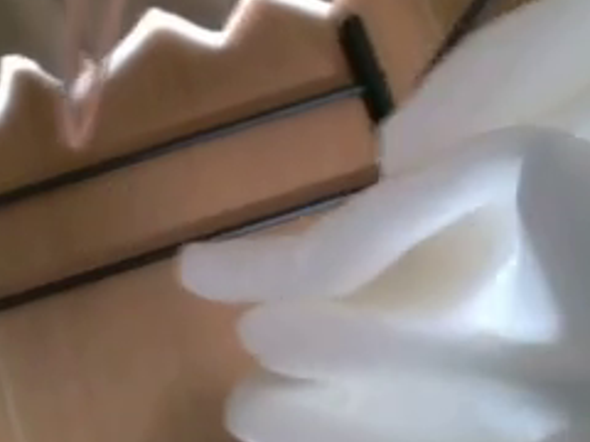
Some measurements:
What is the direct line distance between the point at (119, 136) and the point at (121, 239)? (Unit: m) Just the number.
0.17

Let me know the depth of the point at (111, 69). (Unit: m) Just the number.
1.26

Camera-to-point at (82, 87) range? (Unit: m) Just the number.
1.21

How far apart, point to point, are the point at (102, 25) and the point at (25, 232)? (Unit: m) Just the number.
0.34

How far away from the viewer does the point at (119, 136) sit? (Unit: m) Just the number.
1.23

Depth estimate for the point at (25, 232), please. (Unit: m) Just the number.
1.19

